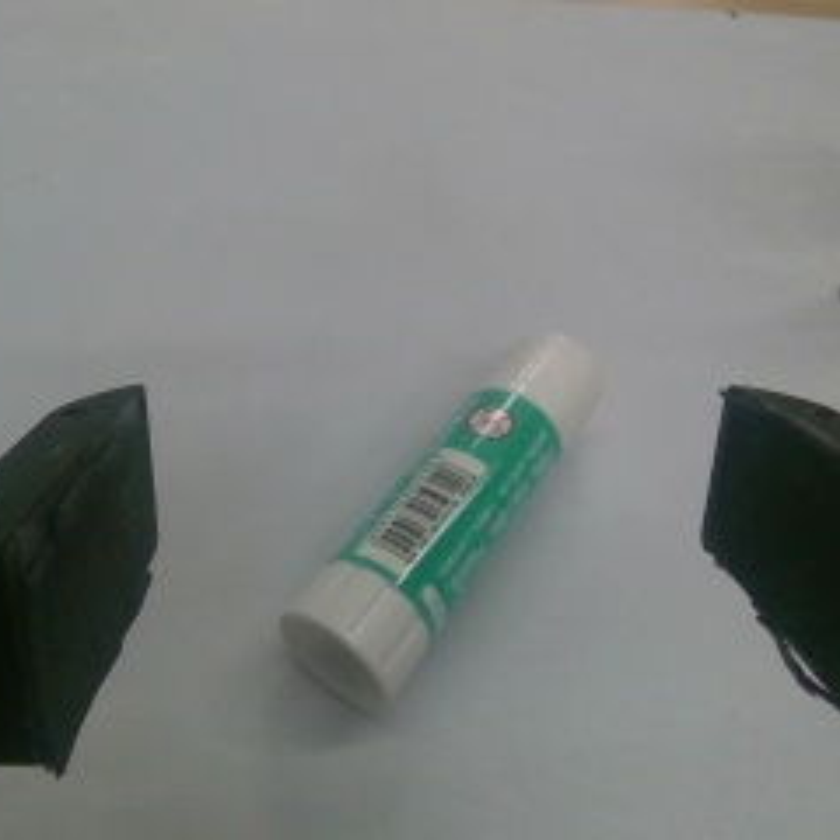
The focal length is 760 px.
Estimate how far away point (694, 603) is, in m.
0.18
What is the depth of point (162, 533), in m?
0.17
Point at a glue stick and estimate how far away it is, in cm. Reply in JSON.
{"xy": [365, 617], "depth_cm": 13.6}
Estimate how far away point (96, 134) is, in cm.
24.0
